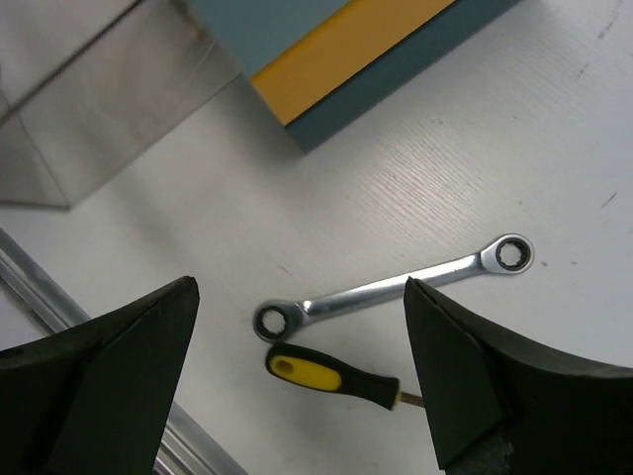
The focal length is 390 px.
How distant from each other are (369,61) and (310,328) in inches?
8.20

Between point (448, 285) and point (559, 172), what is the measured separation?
124 mm

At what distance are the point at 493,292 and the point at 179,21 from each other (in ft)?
1.179

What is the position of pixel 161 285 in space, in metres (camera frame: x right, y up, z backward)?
(-0.139, -0.038, -0.347)

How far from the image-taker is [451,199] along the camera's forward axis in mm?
314

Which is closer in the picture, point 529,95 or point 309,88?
point 309,88

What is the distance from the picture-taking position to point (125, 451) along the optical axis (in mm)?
94

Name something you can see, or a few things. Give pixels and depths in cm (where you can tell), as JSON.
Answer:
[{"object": "yellow-and-black screwdriver", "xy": [316, 374], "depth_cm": 29.9}, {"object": "silver ring wrench", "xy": [396, 287]}]

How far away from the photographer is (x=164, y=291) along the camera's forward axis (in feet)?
0.408

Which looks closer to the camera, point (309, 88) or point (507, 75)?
point (309, 88)

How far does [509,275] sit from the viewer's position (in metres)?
0.306

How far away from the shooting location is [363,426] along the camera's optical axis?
1.054 ft

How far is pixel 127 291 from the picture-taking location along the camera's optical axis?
35.1 centimetres

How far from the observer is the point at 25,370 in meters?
0.062

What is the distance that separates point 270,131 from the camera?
0.335 m

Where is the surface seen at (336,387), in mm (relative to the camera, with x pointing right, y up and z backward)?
(15, -112, -300)

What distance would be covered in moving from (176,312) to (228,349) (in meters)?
0.225

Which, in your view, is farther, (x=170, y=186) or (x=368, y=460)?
(x=170, y=186)
